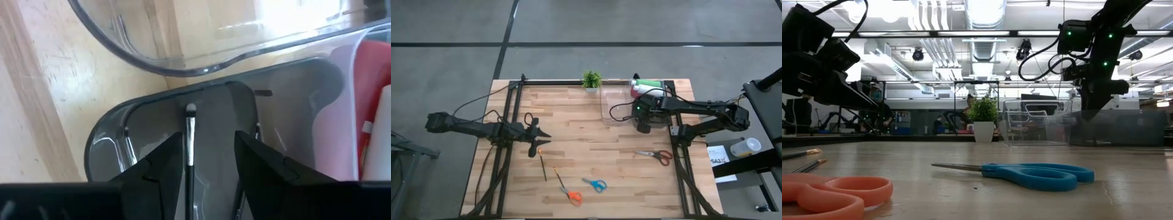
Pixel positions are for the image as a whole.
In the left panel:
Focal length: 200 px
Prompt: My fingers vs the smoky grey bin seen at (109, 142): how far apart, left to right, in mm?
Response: Left 78 mm.

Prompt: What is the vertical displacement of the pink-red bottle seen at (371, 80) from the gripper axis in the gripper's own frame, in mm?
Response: Up 22 mm.

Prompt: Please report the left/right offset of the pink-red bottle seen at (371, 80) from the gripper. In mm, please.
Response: Right 132 mm.

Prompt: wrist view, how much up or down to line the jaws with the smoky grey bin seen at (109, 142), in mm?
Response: Down 25 mm.

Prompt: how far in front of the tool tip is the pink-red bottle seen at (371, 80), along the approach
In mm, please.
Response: 61 mm.

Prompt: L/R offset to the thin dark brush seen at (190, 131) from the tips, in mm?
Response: Left 14 mm.

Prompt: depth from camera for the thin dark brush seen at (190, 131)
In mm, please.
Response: 174 mm.

